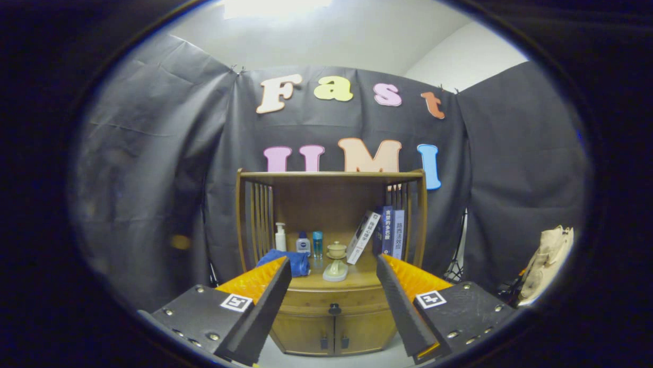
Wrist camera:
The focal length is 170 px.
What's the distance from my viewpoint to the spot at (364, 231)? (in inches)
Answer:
Close to 24.4 inches.
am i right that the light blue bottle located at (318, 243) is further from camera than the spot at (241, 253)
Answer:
Yes
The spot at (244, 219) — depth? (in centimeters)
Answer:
About 47.1 centimeters.
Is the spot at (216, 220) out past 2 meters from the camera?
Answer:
No
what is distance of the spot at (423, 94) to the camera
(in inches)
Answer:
Somewhere near 39.2 inches.
